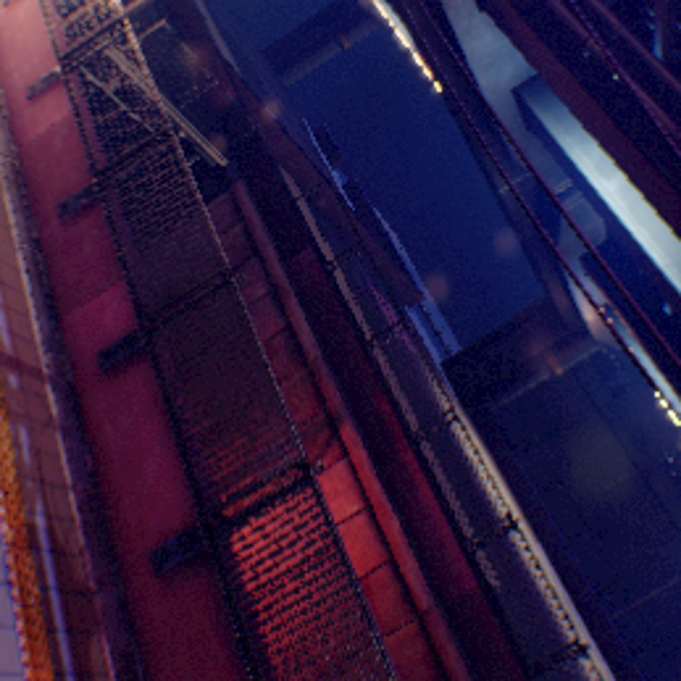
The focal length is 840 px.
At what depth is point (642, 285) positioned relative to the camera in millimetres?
30045

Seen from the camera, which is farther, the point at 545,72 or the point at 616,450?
the point at 616,450

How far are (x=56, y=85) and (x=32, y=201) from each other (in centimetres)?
190

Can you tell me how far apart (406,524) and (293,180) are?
1733cm

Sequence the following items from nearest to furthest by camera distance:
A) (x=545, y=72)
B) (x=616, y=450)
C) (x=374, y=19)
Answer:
(x=545, y=72), (x=616, y=450), (x=374, y=19)

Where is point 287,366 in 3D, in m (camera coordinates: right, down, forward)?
(-1.29, 0.43, 20.99)

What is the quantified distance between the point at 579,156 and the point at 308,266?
7.38 metres

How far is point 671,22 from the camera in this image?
13169 millimetres

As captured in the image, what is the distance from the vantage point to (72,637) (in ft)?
25.1

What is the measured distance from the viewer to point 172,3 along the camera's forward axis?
2744cm

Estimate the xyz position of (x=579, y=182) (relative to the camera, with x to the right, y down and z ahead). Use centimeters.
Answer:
(615, -420, 2121)

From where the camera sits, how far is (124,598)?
336 inches

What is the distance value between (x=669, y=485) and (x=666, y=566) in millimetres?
4109

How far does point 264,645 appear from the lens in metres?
8.37

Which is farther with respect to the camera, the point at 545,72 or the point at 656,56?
the point at 545,72

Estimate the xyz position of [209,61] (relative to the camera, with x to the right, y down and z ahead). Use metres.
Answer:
(-4.23, -9.07, 25.80)

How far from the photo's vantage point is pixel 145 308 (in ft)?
32.5

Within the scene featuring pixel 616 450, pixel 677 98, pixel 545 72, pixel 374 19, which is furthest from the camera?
pixel 374 19

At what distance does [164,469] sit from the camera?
8.86 m

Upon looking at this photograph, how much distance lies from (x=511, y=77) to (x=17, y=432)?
16.8 meters

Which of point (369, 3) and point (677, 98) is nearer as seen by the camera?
point (677, 98)

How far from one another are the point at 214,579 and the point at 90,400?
251 centimetres

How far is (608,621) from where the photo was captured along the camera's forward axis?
122 ft
